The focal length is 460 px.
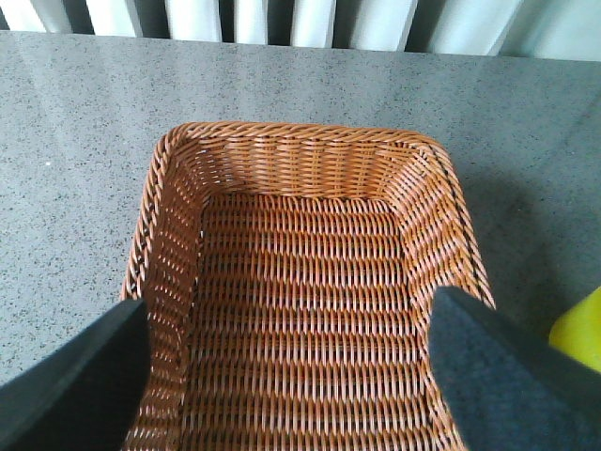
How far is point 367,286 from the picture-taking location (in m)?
0.369

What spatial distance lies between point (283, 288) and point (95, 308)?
0.143 m

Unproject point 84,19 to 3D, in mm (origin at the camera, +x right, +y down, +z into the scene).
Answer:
(-258, -221, 555)

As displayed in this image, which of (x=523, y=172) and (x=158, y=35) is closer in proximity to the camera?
(x=523, y=172)

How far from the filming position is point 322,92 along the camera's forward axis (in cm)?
53.0

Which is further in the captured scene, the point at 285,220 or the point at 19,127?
the point at 19,127

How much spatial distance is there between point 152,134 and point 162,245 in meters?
0.170

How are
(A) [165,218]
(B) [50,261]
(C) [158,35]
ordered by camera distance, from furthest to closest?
(C) [158,35], (B) [50,261], (A) [165,218]

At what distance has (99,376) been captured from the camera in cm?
8.0

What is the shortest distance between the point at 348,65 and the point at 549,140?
24.3 cm

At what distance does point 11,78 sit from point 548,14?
0.634m

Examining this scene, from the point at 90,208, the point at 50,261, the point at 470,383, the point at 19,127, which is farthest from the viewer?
the point at 19,127

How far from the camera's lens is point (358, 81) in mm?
548

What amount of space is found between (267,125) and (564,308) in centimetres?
29.3

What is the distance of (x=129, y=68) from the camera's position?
1.708 ft

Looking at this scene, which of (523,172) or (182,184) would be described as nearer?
(182,184)

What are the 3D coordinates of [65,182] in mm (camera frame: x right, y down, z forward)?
(-213, -20, 420)

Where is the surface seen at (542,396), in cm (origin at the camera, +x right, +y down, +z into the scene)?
(3.6, 2.9, 7.0)

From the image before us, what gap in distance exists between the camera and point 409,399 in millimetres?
323

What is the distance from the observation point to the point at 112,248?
0.383m

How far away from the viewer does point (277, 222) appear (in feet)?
1.302

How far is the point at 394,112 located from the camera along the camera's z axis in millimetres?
521
